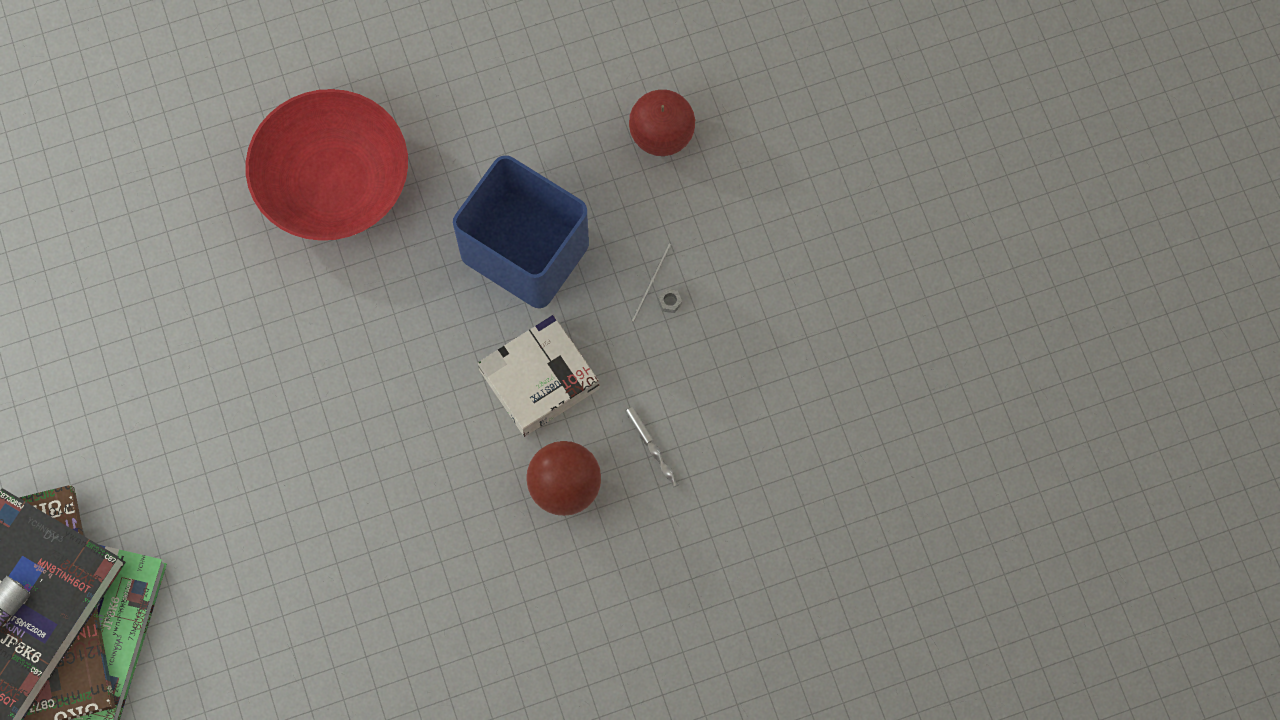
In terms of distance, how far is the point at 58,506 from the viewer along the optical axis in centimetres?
175.0

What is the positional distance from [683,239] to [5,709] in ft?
2.404

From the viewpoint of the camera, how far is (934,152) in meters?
1.887

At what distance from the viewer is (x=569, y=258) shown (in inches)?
71.27

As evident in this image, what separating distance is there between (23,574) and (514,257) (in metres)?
0.522

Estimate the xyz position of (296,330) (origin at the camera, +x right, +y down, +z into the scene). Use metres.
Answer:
(-0.319, -0.027, 1.833)

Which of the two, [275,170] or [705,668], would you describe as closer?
[705,668]

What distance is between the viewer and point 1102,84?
6.261 feet

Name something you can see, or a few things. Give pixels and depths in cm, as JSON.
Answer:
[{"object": "bowl", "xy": [326, 164], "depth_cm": 187.5}, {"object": "ball", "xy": [563, 478], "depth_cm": 172.8}]

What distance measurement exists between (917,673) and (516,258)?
0.529 meters

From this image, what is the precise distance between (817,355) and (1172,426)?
331 millimetres

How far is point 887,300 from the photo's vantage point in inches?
72.65

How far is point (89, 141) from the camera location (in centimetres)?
188.5

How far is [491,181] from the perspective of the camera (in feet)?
5.920

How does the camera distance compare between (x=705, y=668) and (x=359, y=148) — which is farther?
(x=359, y=148)

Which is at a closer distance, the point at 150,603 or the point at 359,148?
the point at 150,603

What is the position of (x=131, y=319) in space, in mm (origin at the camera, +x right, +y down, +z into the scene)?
(-472, -38, 1835)

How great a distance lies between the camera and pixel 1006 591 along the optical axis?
69.65 inches
